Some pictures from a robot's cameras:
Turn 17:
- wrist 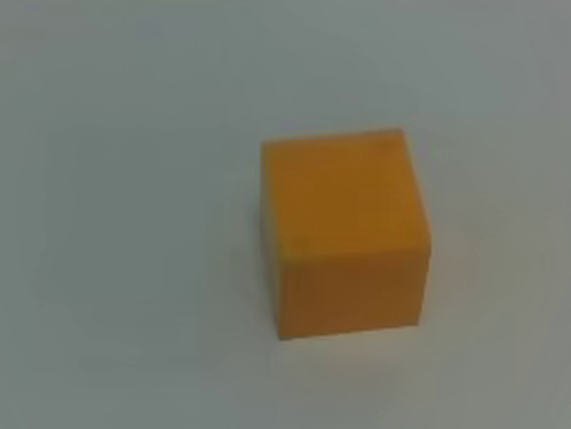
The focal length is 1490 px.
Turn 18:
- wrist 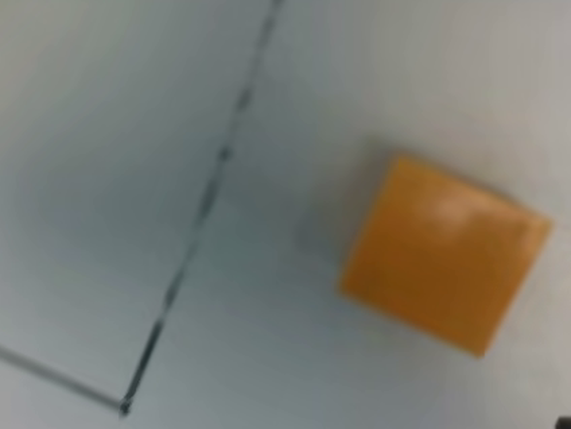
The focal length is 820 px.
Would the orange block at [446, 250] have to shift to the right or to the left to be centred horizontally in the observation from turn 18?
left

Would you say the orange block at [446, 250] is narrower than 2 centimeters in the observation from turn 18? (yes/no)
no

